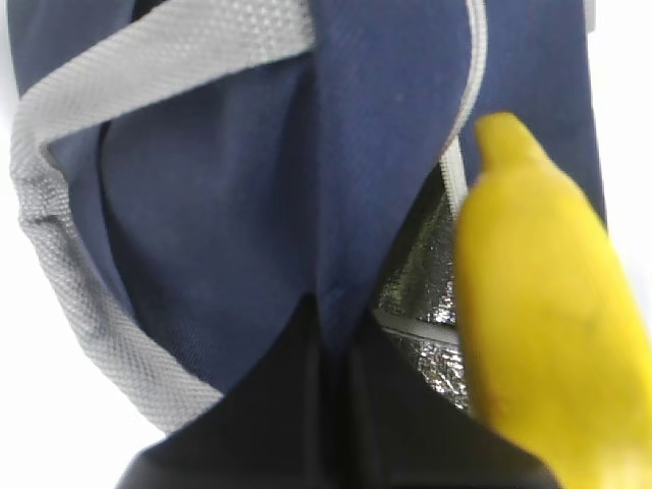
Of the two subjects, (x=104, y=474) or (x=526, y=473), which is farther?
(x=104, y=474)

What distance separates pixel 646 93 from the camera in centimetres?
34.3

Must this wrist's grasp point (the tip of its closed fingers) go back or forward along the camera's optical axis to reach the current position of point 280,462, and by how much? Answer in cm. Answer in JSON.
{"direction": "back", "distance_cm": 6.5}

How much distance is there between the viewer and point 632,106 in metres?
0.34

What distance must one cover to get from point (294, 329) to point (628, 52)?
338 millimetres

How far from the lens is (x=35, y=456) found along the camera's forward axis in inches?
9.89

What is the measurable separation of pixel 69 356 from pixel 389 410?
0.740 feet

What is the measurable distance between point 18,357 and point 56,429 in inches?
1.69

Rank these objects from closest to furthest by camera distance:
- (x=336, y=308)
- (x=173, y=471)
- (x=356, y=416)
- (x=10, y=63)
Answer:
(x=173, y=471) < (x=356, y=416) < (x=336, y=308) < (x=10, y=63)

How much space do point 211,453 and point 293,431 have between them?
11mm

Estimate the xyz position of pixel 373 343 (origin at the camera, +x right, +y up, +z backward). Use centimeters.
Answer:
(0.9, -2.2, -9.3)

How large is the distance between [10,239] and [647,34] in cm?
39.4

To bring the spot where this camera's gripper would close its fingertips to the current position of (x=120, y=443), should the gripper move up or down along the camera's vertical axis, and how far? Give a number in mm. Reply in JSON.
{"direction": "down", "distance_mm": 78}

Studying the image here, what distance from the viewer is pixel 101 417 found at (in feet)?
0.85

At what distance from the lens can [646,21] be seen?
331 mm

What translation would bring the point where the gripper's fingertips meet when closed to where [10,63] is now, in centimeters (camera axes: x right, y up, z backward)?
(-13.7, 10.6, -9.6)

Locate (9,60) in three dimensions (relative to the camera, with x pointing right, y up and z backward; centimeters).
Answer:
(-13.5, 7.1, -21.6)

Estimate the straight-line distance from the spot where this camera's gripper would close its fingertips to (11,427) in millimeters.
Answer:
208

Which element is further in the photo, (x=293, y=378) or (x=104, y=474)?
(x=104, y=474)

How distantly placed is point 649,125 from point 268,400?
37.4cm

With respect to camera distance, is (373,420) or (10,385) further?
(10,385)

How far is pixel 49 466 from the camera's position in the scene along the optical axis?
10.02 inches

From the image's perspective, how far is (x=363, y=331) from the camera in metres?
0.10

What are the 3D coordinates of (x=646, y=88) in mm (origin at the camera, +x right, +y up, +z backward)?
(217, 95, -342)

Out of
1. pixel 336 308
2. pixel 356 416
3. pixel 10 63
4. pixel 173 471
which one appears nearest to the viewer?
pixel 173 471

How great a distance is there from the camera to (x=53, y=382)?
0.813 ft

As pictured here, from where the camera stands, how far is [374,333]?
0.320 ft
